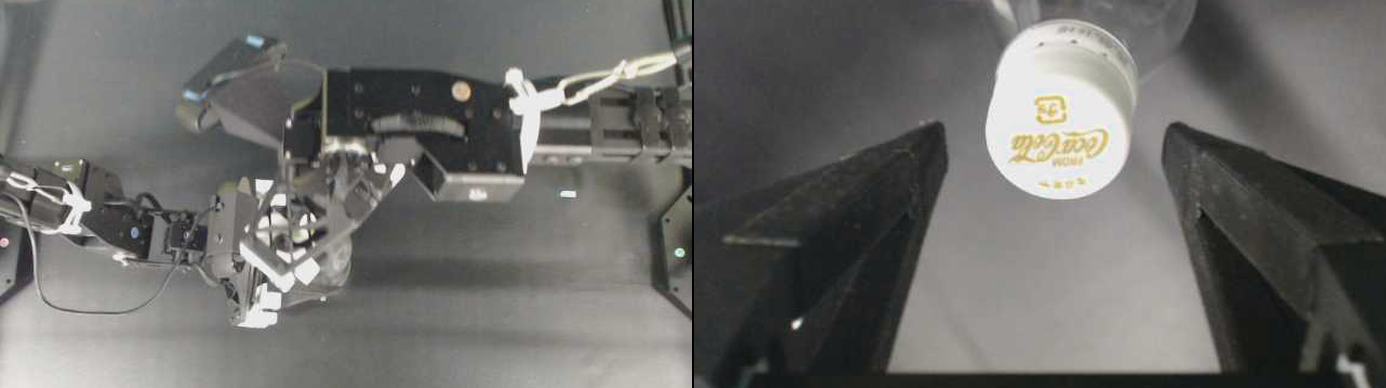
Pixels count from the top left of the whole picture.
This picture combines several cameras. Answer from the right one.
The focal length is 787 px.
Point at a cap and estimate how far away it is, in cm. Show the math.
Pixel: (1062, 126)
Opposite edges: (1050, 199), (1073, 19)
Apparent size = √((1073 − 1050)² + (199 − 19)²) = 181 px
Actual size ≈ 4.1 cm
Depth = focal length × actual size ÷ apparent size = 787 × 4.1 ÷ 181 = 17.8 cm
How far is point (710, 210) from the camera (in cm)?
10.0
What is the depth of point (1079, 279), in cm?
44.8
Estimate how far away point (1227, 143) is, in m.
0.136
